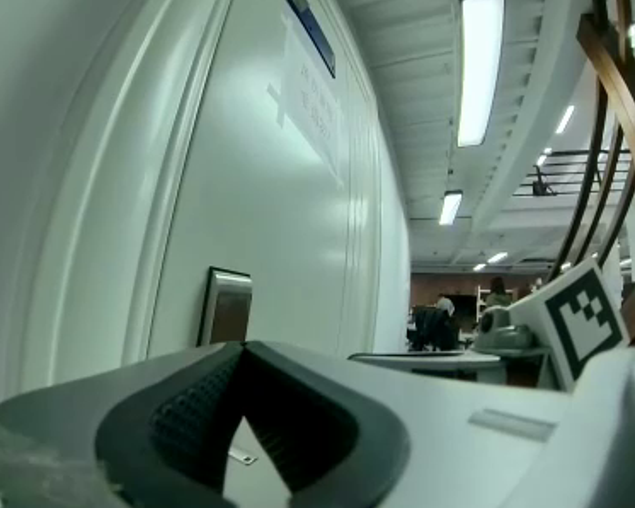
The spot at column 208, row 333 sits 0.246 m from the camera.
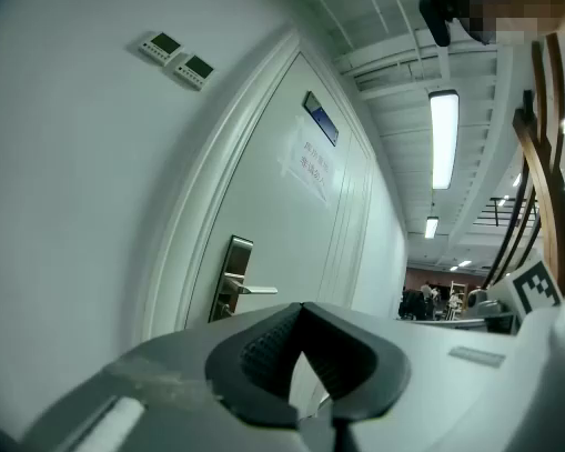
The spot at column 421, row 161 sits 1.380 m from the camera.
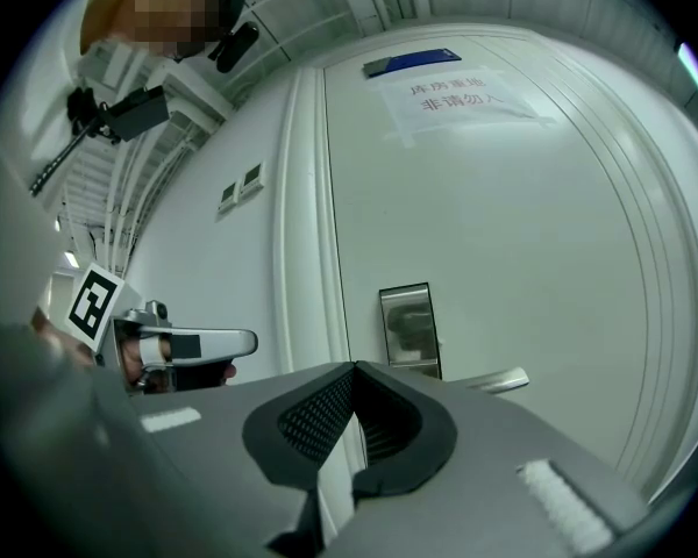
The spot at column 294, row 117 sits 0.348 m from the camera.
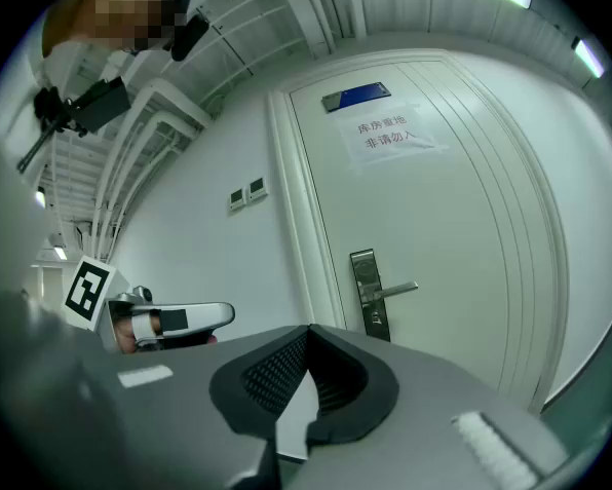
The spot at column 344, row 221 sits 0.466 m from the camera.
